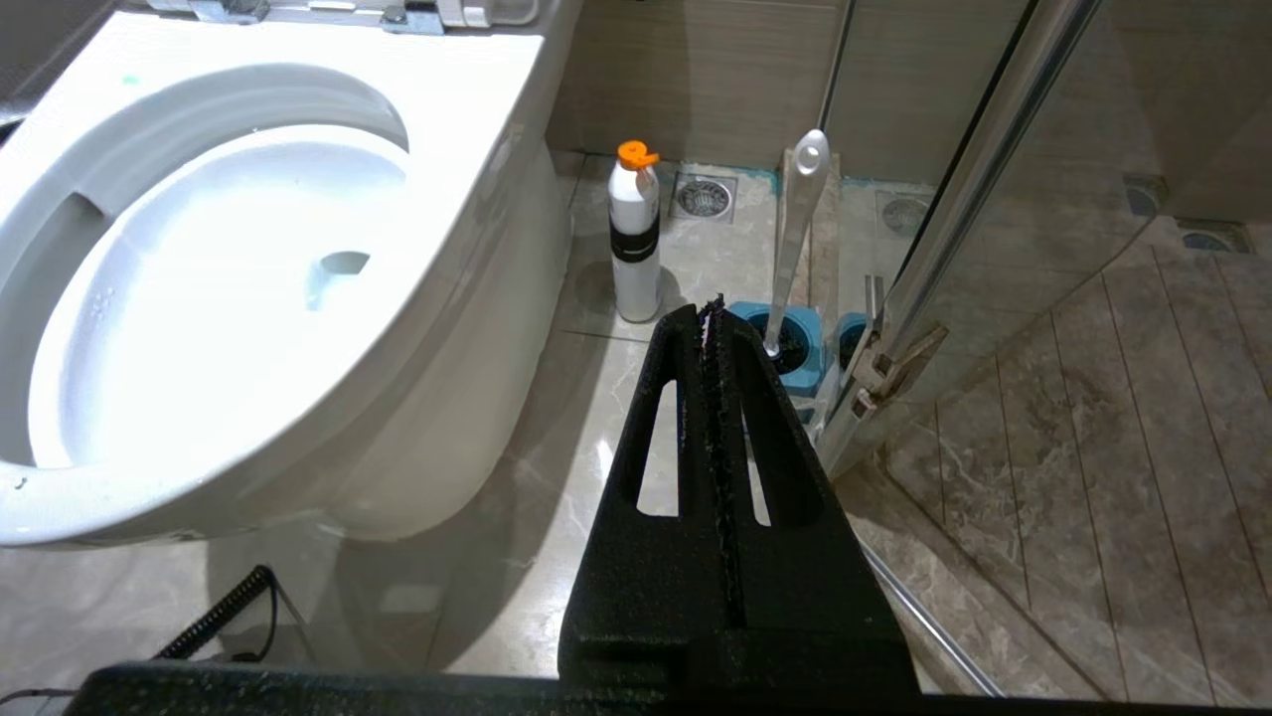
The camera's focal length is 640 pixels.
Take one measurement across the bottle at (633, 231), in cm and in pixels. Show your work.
Real span ≈ 5.8 cm
Edges: (611, 232), (659, 231)
Span in pixels = √((659 − 611)² + (232 − 231)²) = 48 px
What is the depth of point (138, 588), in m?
0.750
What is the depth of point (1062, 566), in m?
0.680
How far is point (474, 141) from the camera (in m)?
0.496
